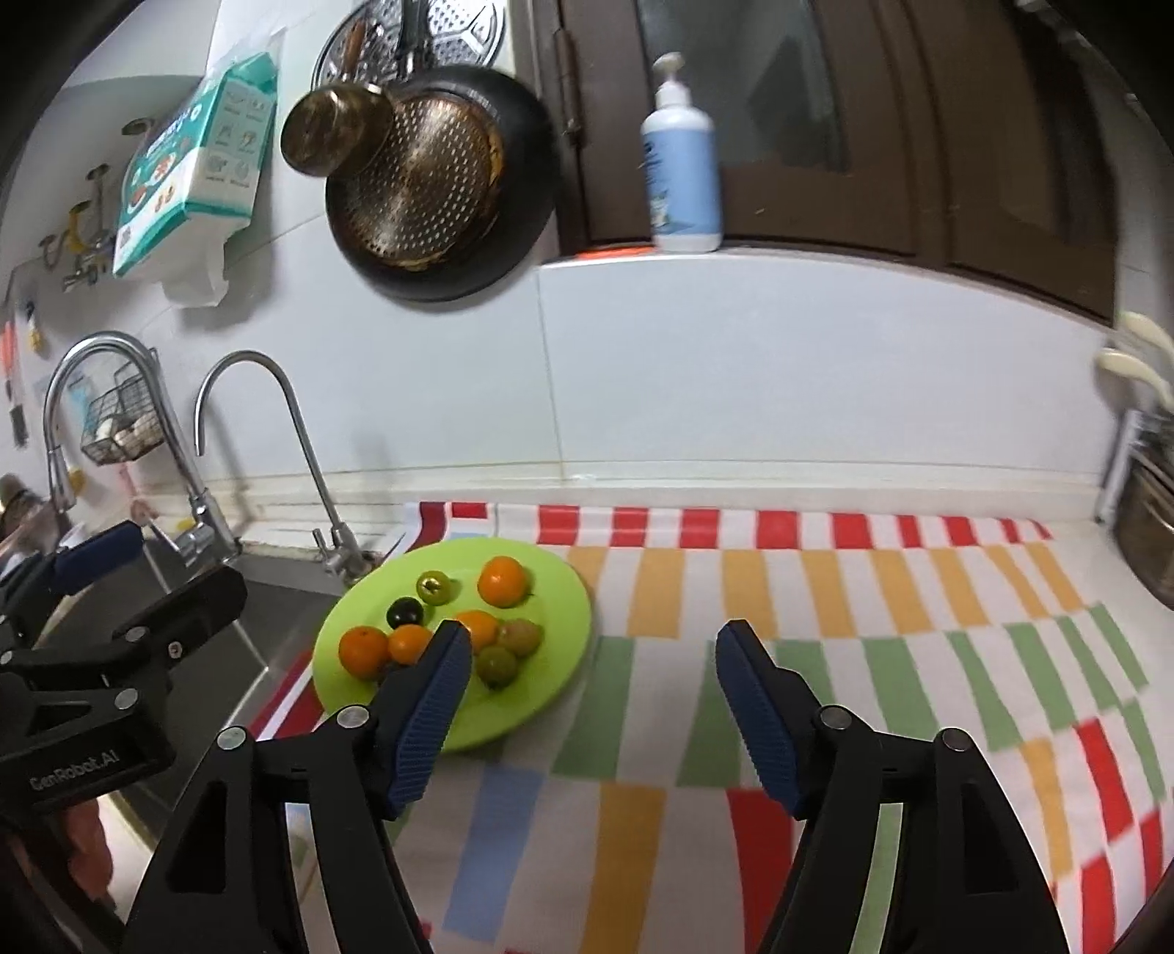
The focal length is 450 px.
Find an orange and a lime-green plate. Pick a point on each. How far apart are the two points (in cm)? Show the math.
Orange: pixel (503, 584), depth ≈ 33.4 cm
Lime-green plate: pixel (556, 604), depth ≈ 33.4 cm
Difference in the image plane ≈ 4.3 cm
Depth difference = 33.4 - 33.4 = 0.0 cm
Distance = √(difference in the image plane² + depth difference²) = √(4.3² + 0.0²) = 4.3 cm
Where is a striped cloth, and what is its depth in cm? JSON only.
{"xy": [617, 826], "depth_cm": 19.5}
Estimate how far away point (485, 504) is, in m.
0.45
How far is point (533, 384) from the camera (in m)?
0.40
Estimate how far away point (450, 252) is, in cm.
30.6
